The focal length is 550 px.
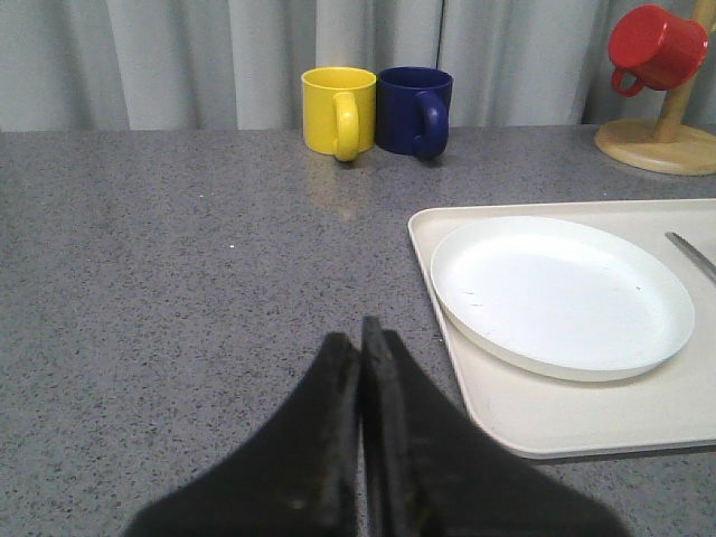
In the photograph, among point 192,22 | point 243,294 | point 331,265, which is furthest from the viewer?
point 192,22

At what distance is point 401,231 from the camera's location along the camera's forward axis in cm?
50.3

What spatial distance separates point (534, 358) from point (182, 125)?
0.54 metres

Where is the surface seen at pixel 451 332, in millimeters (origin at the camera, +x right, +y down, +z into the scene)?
(65, 63, 386)

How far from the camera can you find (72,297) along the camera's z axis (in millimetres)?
416

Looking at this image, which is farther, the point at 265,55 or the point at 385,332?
the point at 265,55

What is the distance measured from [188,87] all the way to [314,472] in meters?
0.69

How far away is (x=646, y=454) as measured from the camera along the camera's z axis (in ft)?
1.01

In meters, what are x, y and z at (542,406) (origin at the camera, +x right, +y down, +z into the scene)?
(0.111, 0.099, 0.334)

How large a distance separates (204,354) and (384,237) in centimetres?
19.5

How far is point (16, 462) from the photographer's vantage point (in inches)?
11.73

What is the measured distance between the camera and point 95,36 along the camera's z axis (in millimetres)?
650

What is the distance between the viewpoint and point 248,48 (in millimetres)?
653

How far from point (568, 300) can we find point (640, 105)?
17.44 inches

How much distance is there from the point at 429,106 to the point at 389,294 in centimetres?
25.4

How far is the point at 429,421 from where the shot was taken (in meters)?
0.08

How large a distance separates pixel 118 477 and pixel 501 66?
2.033ft

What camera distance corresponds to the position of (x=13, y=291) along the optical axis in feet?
1.38

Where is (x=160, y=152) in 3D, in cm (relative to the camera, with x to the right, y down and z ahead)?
(-23.2, -10.6, 64.3)

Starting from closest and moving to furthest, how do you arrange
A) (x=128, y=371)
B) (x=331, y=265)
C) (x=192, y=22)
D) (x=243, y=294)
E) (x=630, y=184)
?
(x=128, y=371) < (x=243, y=294) < (x=331, y=265) < (x=630, y=184) < (x=192, y=22)

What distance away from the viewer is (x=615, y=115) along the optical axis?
2.447 ft

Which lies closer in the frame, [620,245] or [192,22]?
[620,245]

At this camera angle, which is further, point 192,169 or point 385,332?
point 192,169
